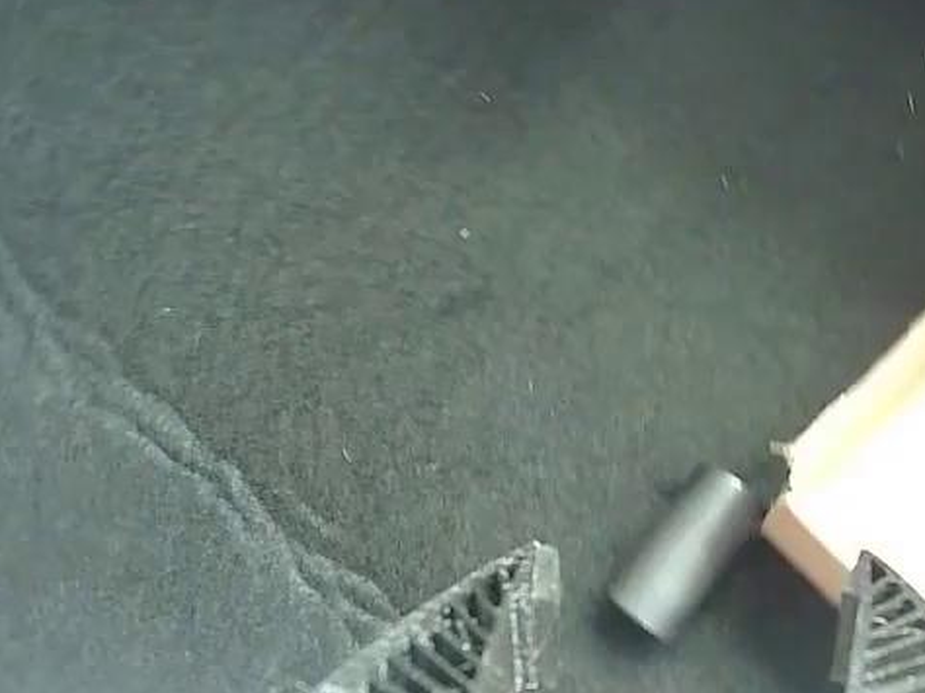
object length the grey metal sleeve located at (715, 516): 3.5cm.
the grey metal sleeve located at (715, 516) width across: 1.5cm.
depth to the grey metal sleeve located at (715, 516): 18.1cm.
